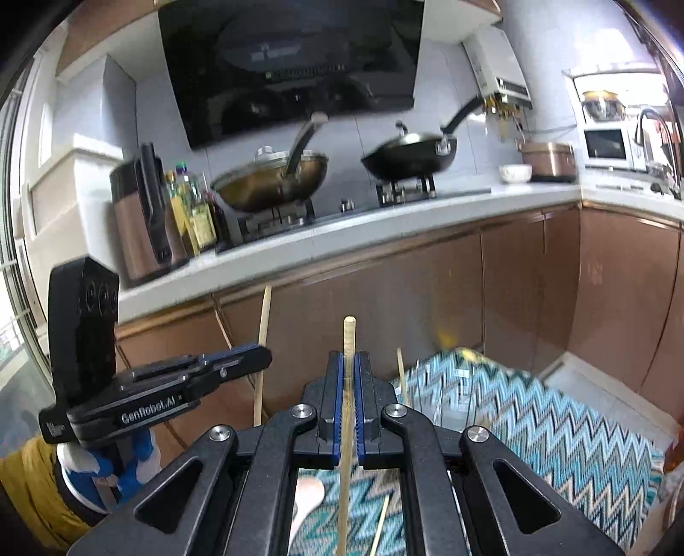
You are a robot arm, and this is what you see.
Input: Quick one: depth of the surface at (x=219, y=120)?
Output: 699 mm.
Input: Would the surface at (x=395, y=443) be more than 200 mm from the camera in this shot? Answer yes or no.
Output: No.
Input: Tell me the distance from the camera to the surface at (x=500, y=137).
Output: 1103 mm.
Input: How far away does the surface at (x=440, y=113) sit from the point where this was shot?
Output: 993 mm.
